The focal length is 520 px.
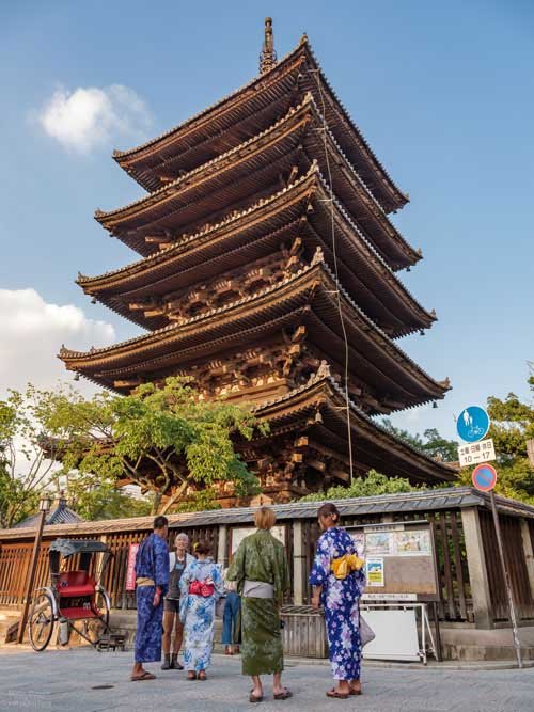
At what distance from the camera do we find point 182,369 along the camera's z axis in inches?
700

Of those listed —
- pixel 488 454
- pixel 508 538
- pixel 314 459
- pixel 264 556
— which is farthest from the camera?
pixel 314 459

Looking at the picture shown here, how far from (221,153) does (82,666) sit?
18693mm

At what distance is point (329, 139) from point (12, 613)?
1585cm

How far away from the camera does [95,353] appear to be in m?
18.0

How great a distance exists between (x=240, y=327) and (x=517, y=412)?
1184 centimetres

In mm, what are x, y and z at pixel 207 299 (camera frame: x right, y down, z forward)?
(-2091, -1997, 18469)

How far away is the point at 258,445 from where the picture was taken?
46.5ft

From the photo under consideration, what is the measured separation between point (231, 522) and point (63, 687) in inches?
186

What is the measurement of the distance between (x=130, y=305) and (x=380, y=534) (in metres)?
15.4

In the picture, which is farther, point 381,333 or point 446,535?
point 381,333

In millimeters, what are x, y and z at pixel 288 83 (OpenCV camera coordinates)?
(769, -9566, 18391)

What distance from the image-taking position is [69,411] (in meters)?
12.9

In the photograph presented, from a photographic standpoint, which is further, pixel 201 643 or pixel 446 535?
pixel 446 535

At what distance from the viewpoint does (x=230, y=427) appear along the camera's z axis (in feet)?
42.3

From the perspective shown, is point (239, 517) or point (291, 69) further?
point (291, 69)

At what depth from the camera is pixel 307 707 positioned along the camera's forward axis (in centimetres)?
366

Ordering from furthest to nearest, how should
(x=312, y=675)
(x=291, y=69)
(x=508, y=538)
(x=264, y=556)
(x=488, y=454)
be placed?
(x=291, y=69)
(x=508, y=538)
(x=488, y=454)
(x=312, y=675)
(x=264, y=556)

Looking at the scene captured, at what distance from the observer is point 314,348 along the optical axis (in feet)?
52.9

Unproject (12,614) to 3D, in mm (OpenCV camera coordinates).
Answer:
(-5640, 5723, 11594)

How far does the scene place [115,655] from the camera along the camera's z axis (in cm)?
768

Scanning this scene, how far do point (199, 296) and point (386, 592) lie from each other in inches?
525

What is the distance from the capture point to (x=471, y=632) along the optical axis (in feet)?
21.4
